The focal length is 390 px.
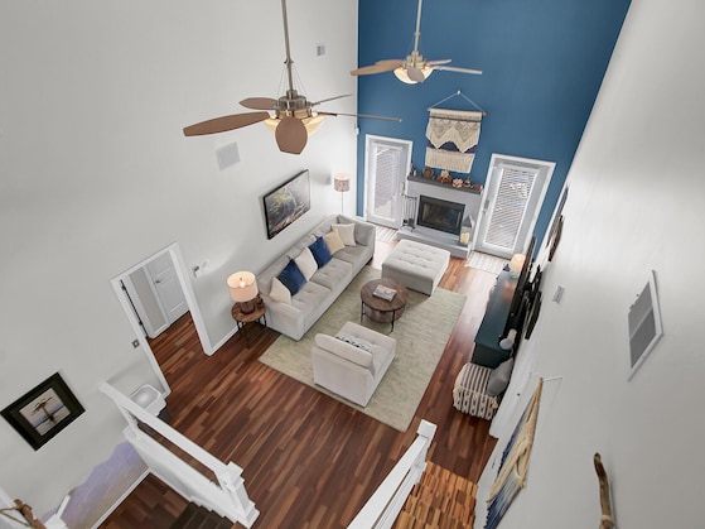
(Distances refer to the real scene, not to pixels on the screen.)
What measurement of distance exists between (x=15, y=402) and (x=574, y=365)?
4296mm

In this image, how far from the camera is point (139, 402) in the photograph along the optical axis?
4432 millimetres

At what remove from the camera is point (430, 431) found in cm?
345

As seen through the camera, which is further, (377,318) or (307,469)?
(377,318)

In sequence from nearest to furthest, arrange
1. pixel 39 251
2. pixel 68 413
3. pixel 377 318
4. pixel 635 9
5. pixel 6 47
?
pixel 6 47 → pixel 39 251 → pixel 68 413 → pixel 635 9 → pixel 377 318

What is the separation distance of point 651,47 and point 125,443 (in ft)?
20.3

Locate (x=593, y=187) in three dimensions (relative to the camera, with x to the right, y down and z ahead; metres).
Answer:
(1.92, -0.61, 3.20)

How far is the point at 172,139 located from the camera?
4155 millimetres

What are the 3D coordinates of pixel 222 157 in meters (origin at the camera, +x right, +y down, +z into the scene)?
(-1.64, -1.35, 4.89)

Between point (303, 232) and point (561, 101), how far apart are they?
15.3 feet

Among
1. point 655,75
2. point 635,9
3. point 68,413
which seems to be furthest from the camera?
point 635,9

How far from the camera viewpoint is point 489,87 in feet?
21.3

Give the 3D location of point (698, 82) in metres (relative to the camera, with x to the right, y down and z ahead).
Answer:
(1.13, -0.60, 1.32)

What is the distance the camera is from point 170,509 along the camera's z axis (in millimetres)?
4232

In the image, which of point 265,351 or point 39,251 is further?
point 265,351

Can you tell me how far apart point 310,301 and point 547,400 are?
4356 millimetres

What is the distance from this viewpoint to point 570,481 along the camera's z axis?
4.63 feet

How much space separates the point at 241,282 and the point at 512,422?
3.72 metres

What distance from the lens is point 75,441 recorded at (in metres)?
3.95

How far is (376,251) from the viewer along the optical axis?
8.11 metres

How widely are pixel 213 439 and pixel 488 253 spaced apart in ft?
19.8

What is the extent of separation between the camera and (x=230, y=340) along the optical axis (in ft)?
19.8

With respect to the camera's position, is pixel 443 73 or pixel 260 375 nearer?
pixel 260 375
